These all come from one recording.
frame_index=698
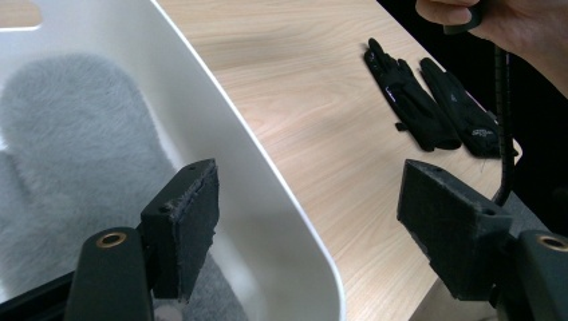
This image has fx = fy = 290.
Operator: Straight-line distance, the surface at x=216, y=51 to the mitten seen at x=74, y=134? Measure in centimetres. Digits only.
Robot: 21.6
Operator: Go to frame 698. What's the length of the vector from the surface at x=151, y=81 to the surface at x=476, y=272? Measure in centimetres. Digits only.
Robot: 25.6
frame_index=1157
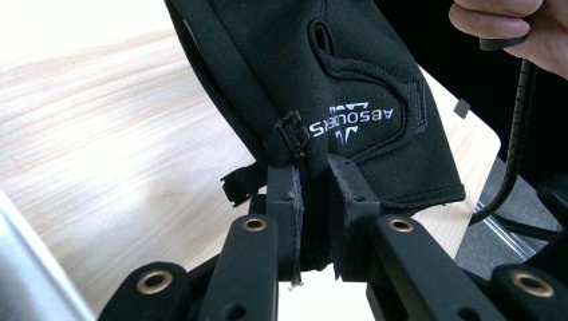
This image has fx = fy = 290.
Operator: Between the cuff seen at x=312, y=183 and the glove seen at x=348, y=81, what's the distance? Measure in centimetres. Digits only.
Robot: 4.8
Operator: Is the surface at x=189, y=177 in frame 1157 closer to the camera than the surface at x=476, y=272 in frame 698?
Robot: No
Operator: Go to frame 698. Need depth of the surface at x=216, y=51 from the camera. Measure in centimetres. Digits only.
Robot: 34.4
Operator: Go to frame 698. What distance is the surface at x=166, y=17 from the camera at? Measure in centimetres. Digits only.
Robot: 19.9
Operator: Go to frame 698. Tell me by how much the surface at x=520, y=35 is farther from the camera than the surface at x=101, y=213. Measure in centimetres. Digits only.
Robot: 5.3
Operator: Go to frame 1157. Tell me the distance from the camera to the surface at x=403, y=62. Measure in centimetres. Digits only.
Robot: 13.0
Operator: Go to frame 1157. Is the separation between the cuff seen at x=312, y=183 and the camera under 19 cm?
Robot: Yes
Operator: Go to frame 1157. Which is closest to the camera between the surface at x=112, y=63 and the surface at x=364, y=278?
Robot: surface at x=364, y=278
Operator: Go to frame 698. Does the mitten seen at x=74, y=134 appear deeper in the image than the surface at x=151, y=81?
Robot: No
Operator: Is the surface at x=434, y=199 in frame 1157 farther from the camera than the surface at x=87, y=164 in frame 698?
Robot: No
